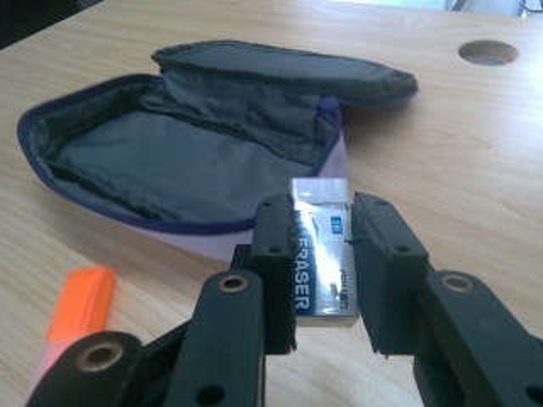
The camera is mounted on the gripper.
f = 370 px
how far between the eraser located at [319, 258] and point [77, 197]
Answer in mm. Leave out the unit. 167
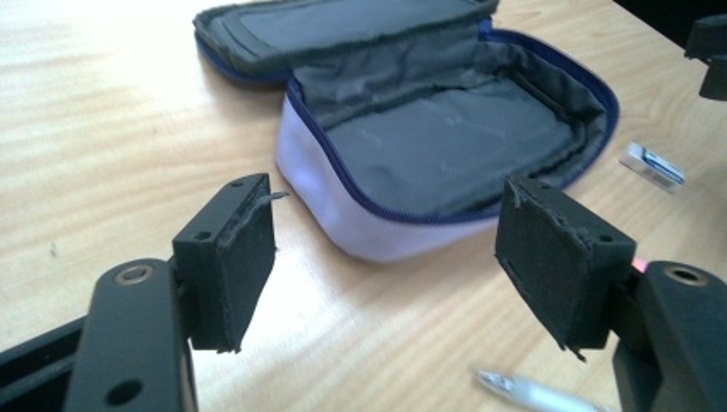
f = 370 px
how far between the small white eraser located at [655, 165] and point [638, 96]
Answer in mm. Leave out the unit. 113
